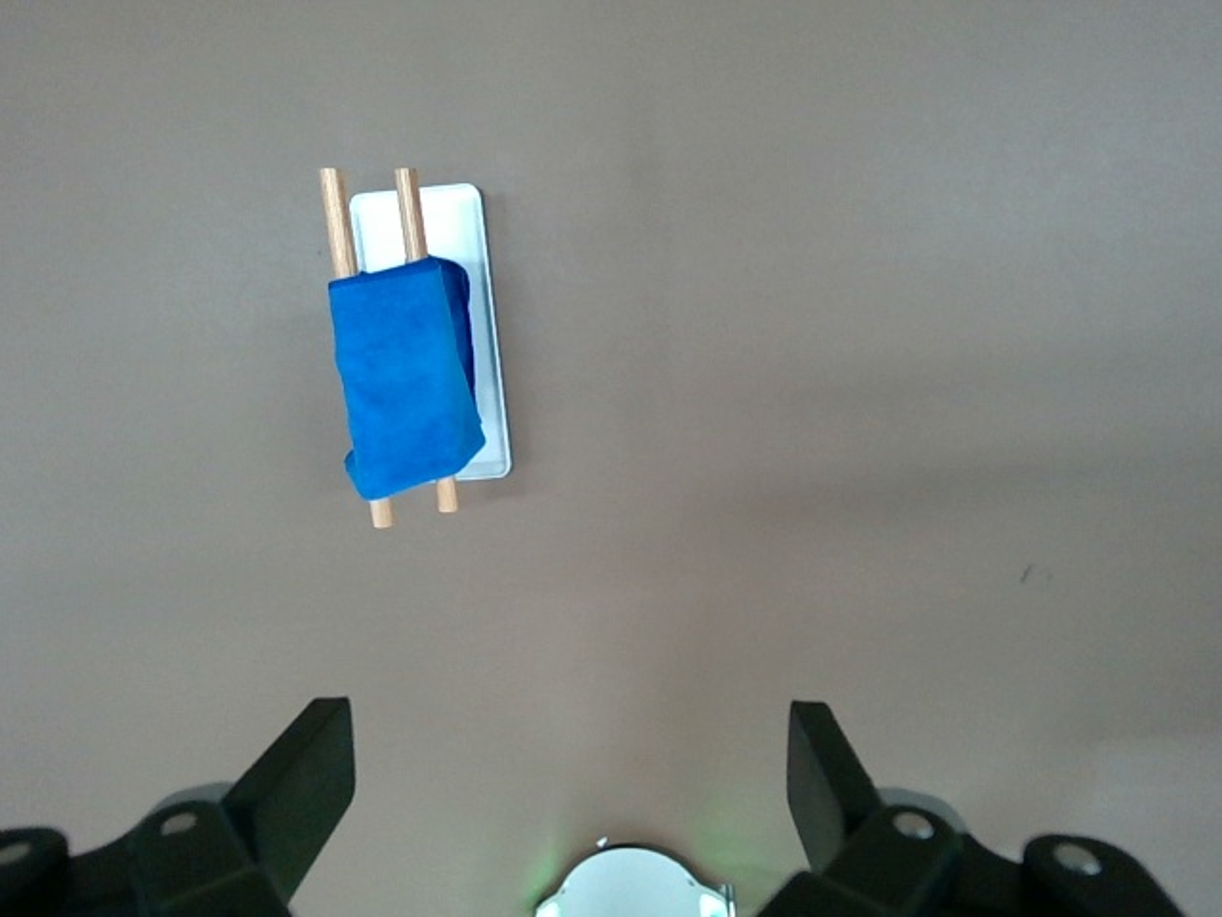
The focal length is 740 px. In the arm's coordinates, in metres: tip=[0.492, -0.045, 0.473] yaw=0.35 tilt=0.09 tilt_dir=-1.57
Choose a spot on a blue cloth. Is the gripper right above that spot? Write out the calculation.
Blue cloth: pixel (401, 319)
Where the gripper would land: (622, 440)
Offset right in the picture ≈ -0.144 m
Offset up in the picture ≈ 0.102 m
Picture right, in the arm's axes = (cos(yaw), sin(yaw)) = (cos(0.35), sin(0.35)) = (0.939, 0.343)
Picture up, in the arm's axes = (-sin(yaw), cos(yaw)) = (-0.343, 0.939)
Move = offset right × picture right + offset up × picture up = -0.144 × (0.939, 0.343) + 0.102 × (-0.343, 0.939) = (-0.170, 0.046) m
New position = tip + move = (0.492, -0.045) + (-0.170, 0.046) = (0.322, 0.001) m
Distance to move = √((-0.170)² + 0.046²) = 0.176 m
Lined up (within 0.02 m)? 0.176 ≥ 0.02, so no
